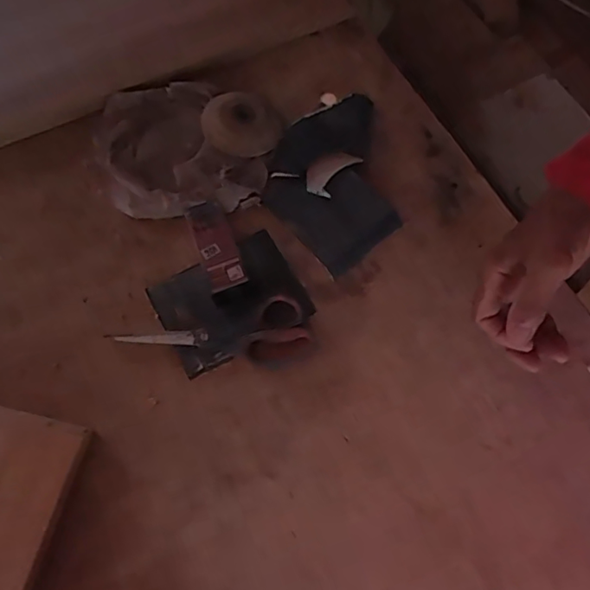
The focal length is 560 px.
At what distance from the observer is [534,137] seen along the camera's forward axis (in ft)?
5.193

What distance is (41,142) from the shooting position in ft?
2.049

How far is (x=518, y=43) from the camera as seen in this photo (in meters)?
1.720

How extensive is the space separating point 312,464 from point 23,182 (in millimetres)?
435

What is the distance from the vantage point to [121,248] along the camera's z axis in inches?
23.35

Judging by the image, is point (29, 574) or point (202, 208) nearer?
point (29, 574)

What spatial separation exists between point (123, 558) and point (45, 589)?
0.212ft

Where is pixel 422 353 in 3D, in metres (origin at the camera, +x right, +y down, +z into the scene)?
(0.126, 0.058, 0.556)

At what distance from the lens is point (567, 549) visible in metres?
0.480

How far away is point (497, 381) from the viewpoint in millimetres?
543

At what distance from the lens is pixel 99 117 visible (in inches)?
24.97

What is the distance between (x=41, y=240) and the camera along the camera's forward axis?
0.613 meters

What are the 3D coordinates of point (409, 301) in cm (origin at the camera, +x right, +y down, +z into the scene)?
(11.7, 0.7, 57.4)

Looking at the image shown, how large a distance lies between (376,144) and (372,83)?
0.322 ft

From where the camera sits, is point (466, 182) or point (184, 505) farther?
point (466, 182)

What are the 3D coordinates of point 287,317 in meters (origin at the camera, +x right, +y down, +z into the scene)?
(-0.007, 0.022, 0.550)

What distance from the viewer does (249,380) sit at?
21.15 inches

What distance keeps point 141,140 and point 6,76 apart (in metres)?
0.166

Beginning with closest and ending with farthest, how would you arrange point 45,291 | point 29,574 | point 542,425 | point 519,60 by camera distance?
point 29,574 < point 542,425 < point 45,291 < point 519,60

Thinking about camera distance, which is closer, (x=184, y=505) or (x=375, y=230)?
(x=184, y=505)

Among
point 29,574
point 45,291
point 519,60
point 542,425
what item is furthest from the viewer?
point 519,60

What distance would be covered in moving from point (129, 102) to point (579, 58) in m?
1.626

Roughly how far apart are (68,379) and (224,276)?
0.589 feet
